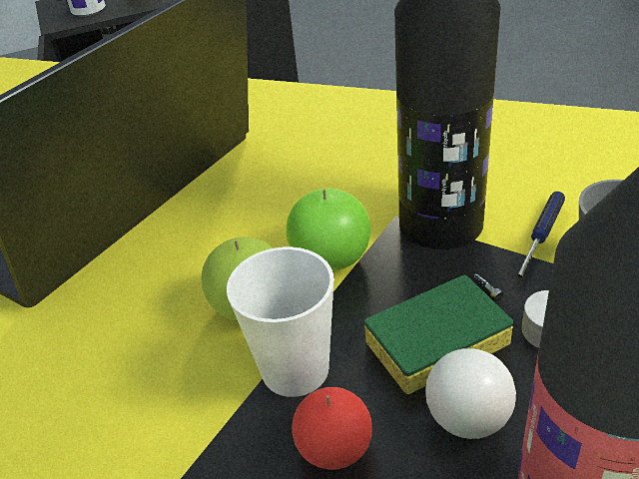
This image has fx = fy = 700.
What's the camera depth reading for the spot at pixel (x=353, y=396)?
52.0cm
Distance of the laptop at (x=116, y=138) from the lens?
69.1cm
Between the ball at (x=470, y=393) and the sponge at (x=435, y=329), which is nearer the lens?
The ball
From where the camera stands, is the spot at pixel (x=546, y=435) or the bolt at (x=489, y=288) closer?
The spot at pixel (x=546, y=435)
The spot at pixel (x=544, y=160) or the spot at pixel (x=576, y=336): which one is nearer the camera?
The spot at pixel (x=576, y=336)
What's the camera depth reading for the spot at pixel (x=142, y=184)?
75.9cm
